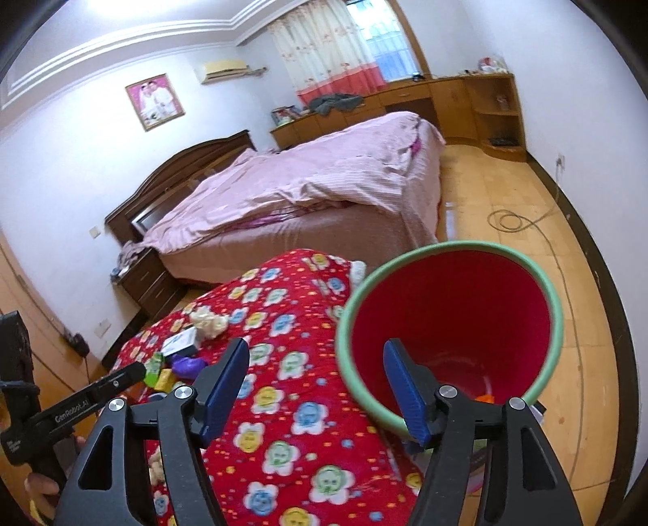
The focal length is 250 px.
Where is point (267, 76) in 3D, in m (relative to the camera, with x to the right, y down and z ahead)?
(-0.783, -3.058, 2.854)

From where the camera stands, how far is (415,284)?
0.33m

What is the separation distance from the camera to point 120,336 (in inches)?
65.46

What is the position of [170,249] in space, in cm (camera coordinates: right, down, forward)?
(-104.9, -19.7, 155.4)

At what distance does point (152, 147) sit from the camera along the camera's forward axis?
1848 millimetres

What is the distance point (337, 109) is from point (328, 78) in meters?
0.57

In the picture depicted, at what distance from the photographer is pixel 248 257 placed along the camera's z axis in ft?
3.77

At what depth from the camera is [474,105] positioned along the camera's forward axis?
1.60 metres

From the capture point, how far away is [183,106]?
2.03 meters

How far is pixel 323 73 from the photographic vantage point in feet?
8.34

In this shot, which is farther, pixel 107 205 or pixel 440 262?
pixel 107 205

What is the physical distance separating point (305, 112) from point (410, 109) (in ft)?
4.81

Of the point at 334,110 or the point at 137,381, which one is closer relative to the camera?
the point at 137,381

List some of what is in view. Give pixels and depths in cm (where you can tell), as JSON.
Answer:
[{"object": "floor", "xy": [502, 190], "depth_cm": 129.2}, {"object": "wall air conditioner", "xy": [225, 69]}, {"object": "framed portrait", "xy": [155, 100], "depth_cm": 173.0}, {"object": "curtained window", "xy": [372, 41]}]

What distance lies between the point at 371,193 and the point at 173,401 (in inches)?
29.18

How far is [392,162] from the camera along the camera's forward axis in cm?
85.7

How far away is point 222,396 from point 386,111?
10.295ft

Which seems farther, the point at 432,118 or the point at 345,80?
the point at 345,80
